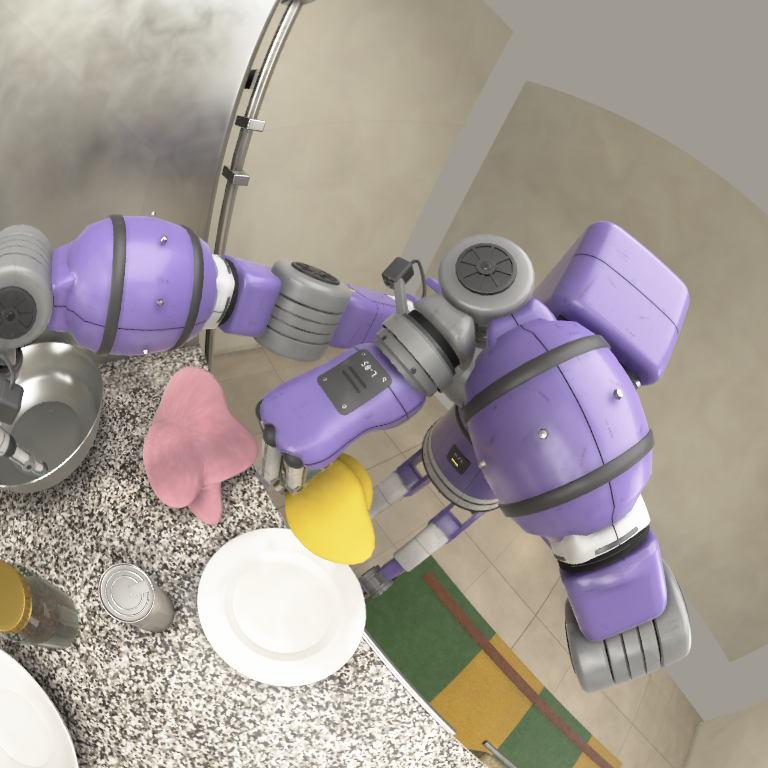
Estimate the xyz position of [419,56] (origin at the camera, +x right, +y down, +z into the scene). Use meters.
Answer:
(0.186, -1.711, 1.154)

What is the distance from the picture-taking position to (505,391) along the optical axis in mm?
170

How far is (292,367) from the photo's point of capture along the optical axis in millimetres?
2123

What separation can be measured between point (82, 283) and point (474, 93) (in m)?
2.339

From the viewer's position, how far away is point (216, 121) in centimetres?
39.5

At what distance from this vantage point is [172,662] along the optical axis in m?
0.283

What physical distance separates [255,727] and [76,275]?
55.2cm

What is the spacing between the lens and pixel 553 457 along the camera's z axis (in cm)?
15.0

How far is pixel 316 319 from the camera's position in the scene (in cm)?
32.6

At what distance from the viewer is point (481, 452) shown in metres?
0.191

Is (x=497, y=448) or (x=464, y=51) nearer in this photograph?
(x=497, y=448)

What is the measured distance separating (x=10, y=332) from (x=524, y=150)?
3.427 m

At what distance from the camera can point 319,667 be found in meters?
0.356

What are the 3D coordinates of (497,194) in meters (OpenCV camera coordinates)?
(1.069, -1.785, 2.696)

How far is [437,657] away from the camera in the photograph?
1.122m

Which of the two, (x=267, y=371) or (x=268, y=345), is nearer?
(x=268, y=345)

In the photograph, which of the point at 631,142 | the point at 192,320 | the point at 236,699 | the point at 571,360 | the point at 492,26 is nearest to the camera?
the point at 571,360

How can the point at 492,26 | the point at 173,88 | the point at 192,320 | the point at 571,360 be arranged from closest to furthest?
the point at 571,360
the point at 192,320
the point at 173,88
the point at 492,26

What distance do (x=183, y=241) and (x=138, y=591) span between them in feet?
1.175

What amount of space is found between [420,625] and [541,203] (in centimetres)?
315.3

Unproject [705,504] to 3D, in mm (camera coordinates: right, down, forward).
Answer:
(2689, 1008, 1758)

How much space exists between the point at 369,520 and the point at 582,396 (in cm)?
17.5

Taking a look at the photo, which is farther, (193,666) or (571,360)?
(193,666)
